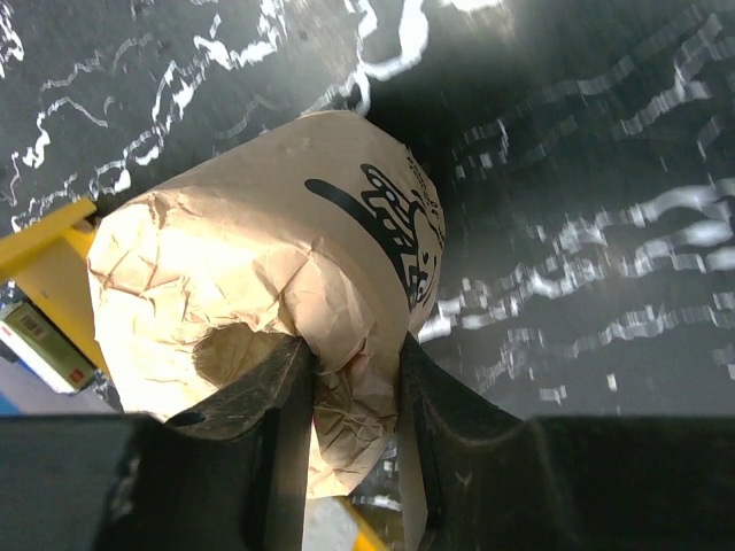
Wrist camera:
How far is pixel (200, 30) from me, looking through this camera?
~22.6 centimetres
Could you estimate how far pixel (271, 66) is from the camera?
~22.2 centimetres
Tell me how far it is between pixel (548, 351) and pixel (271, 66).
~21.4 centimetres
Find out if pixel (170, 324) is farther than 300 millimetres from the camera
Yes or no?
no
